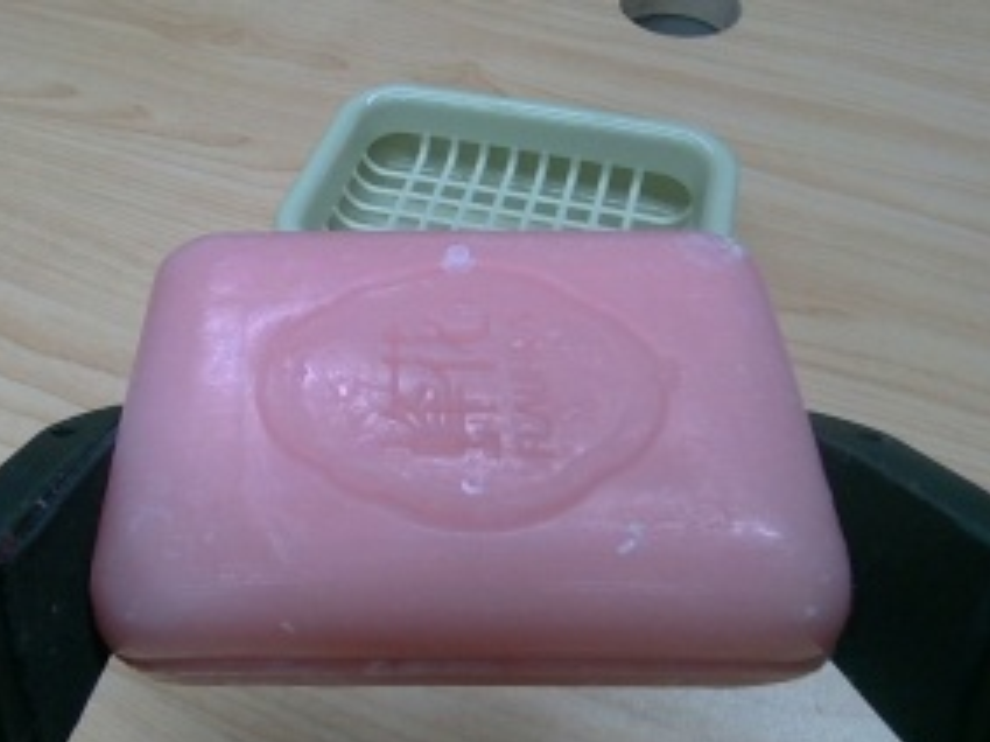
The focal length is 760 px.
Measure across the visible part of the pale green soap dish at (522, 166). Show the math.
Actual span ≈ 12.1 cm
Edges: (314, 157), (733, 163)
Apparent span = √((733 − 314)² + (163 − 157)²) = 419 px
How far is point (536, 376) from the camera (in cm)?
8.2
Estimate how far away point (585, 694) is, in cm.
16.9
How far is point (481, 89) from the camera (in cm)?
29.8
